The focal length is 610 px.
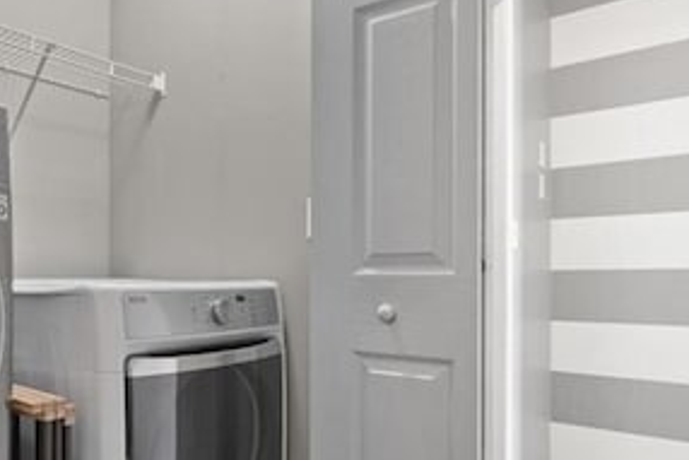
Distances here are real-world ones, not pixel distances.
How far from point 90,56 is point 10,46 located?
10.4 inches

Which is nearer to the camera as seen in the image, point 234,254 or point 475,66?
point 475,66

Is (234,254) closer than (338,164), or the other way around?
(338,164)

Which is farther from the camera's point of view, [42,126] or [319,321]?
[42,126]

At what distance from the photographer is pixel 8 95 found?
74.3 inches

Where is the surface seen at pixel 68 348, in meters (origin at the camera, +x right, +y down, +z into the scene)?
(-0.61, 0.26, 1.24)

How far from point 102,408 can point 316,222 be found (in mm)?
669

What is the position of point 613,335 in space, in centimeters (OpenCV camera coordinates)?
(111, 49, 304)

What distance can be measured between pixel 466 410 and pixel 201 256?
3.33 feet

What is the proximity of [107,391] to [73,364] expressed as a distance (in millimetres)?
101

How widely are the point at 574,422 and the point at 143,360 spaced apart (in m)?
2.37

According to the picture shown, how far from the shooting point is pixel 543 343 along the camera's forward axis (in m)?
3.04

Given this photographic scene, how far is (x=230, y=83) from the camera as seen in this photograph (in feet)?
6.56

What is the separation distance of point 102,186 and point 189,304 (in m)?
1.00

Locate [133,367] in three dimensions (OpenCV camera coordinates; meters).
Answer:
(-0.47, 0.30, 1.27)

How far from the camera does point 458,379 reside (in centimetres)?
133

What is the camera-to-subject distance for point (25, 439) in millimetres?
1178

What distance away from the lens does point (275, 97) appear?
1915 millimetres

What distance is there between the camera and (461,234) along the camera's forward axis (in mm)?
1349

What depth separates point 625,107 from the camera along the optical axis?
311 centimetres

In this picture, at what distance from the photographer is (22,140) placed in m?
1.91

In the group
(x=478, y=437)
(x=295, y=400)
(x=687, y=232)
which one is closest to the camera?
(x=478, y=437)

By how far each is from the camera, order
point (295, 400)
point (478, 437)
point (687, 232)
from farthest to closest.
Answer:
point (687, 232)
point (295, 400)
point (478, 437)
